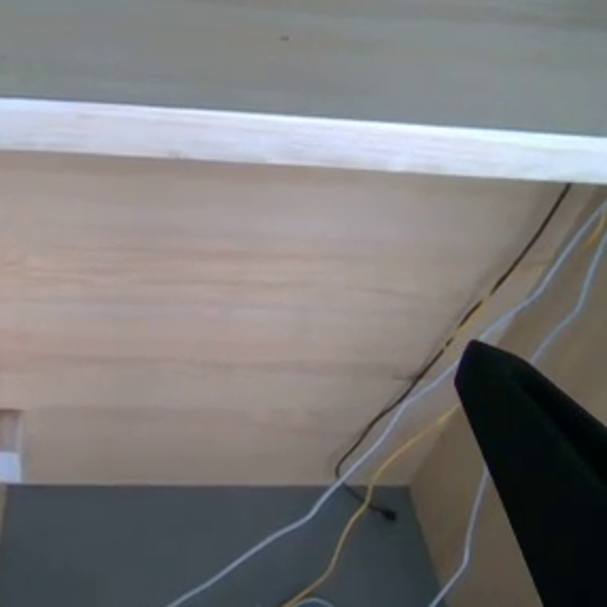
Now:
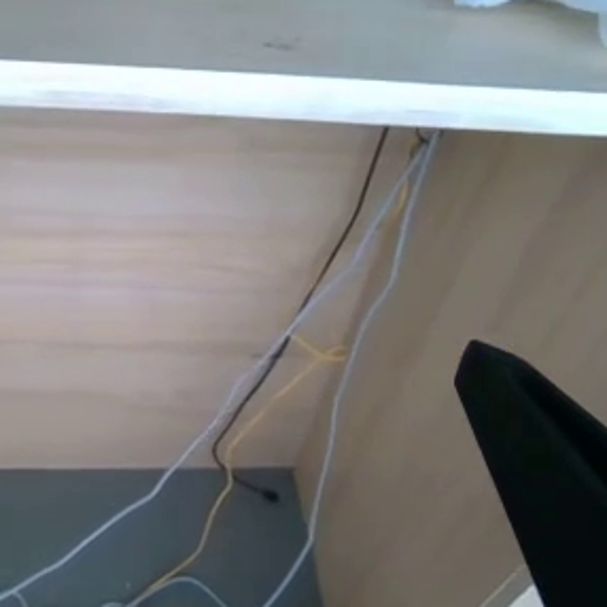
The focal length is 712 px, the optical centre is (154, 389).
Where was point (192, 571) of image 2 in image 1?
[321, 593]
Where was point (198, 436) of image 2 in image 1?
[326, 454]
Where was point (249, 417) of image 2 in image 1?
[376, 436]
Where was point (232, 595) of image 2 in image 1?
out of view
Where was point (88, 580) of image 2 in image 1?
[218, 602]
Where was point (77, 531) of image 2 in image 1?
[201, 551]
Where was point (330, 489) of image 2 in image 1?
[465, 510]
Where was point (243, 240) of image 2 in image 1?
[412, 264]
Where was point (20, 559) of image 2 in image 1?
[147, 580]
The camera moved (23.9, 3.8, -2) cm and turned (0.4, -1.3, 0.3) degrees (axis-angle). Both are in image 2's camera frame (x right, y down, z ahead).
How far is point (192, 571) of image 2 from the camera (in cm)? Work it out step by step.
Same point in image 1: (321, 593)
Lens distortion: small
With the camera's turn undone = (321, 593) rotated by (-0.4, 1.3, -0.3) degrees = (340, 599)
Disparity in x = 340 - 192 = 148 px
Pixels from centre = 340 - 154 = 186 px
Depth = (focal length * move right - pixels from centre * move ahead) / disparity = (712 * 23.9 - 186 * (-2)) / 148 = (17016.8 - (-372)) / 148 = 17388.8 / 148 = 117.5 cm
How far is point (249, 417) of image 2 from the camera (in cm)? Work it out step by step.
Same point in image 1: (376, 436)
Lens distortion: small
With the camera's turn undone = (376, 436) rotated by (-0.4, 1.3, -0.3) degrees = (394, 440)
Disparity in x = 394 - 249 = 145 px
Pixels from centre = 394 - 154 = 240 px
Depth = (focal length * move right - pixels from centre * move ahead) / disparity = (712 * 23.9 - 240 * (-2)) / 145 = (17016.8 - (-480)) / 145 = 17496.8 / 145 = 120.7 cm
